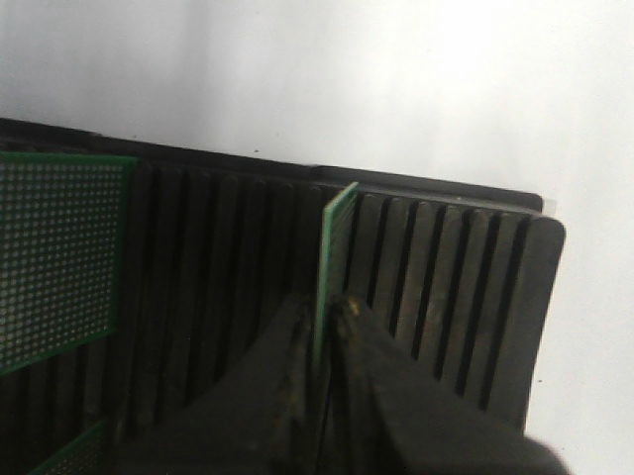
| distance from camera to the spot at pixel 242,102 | 196 mm |
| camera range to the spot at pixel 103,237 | 156 mm |
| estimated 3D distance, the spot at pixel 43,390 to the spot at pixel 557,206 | 206 mm |
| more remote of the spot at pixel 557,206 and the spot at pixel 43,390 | the spot at pixel 557,206 |
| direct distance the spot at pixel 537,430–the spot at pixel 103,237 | 186 mm |
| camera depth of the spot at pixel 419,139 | 198 mm |
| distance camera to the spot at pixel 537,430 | 204 mm |
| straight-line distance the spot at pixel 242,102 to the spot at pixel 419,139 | 73 mm |
